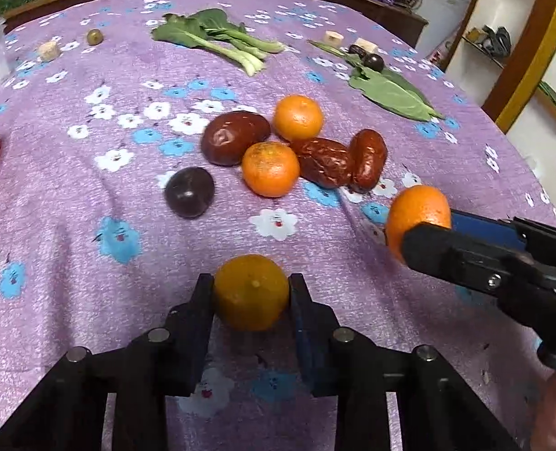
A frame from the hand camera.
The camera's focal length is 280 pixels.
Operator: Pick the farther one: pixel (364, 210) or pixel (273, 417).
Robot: Pixel (364, 210).
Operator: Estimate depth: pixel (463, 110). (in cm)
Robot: Approximately 33 centimeters.
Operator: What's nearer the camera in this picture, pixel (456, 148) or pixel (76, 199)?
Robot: Pixel (76, 199).
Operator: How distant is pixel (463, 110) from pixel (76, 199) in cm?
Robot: Approximately 48 centimeters.
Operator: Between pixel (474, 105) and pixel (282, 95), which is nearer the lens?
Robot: Pixel (282, 95).
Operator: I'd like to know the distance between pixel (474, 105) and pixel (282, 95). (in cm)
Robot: Approximately 36 centimeters.
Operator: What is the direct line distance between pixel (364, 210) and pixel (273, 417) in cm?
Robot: Approximately 13 centimeters.
